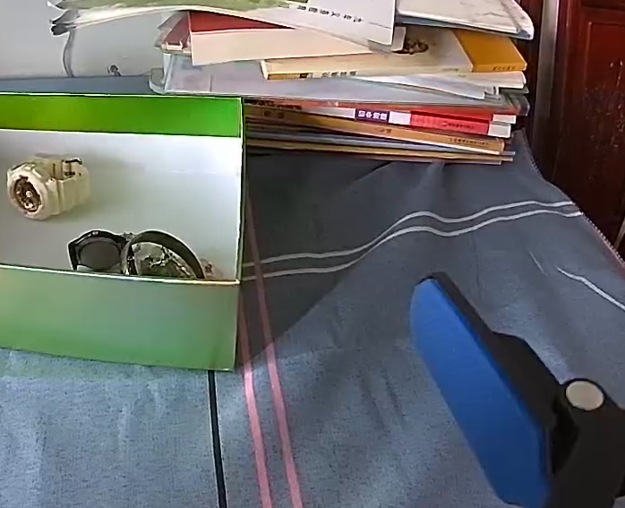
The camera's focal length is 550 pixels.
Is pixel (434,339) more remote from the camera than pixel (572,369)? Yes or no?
no
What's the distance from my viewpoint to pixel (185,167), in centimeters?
about 43.5 centimeters
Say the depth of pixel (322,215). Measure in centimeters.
about 41.8 centimeters
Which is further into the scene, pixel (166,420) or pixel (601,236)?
pixel (601,236)
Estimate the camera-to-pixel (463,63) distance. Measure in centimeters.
about 43.3 centimeters
